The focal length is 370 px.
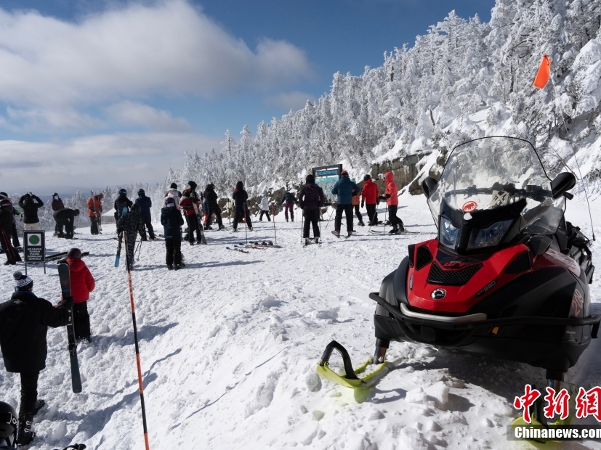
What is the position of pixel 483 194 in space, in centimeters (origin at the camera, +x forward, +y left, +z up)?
(319, -161, 26)

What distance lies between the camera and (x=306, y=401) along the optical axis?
2.97 m

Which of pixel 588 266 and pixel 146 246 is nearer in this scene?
pixel 588 266

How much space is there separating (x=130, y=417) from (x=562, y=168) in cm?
2281

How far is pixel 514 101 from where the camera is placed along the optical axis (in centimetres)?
2638

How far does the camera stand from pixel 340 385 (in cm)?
298

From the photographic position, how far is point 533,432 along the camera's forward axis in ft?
7.23

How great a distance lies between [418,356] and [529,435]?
3.95 ft

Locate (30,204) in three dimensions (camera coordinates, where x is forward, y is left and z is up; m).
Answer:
(12.96, 9.54, 0.73)

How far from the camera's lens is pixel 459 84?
1443 inches

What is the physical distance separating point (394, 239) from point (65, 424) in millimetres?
9765

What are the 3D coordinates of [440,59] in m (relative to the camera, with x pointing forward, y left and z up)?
(44.16, -17.00, 20.11)

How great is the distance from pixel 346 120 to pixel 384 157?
15.0 metres

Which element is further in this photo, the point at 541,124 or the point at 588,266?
the point at 541,124

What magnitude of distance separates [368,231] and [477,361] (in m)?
11.3

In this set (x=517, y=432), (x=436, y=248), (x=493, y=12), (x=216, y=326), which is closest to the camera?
(x=517, y=432)

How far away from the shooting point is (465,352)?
8.43 ft

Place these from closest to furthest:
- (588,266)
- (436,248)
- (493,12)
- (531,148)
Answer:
(436,248)
(531,148)
(588,266)
(493,12)

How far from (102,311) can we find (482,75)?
38.3m

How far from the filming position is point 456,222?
293 centimetres

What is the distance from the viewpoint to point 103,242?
1554 centimetres

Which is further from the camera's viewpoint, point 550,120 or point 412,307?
point 550,120

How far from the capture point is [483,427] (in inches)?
93.0
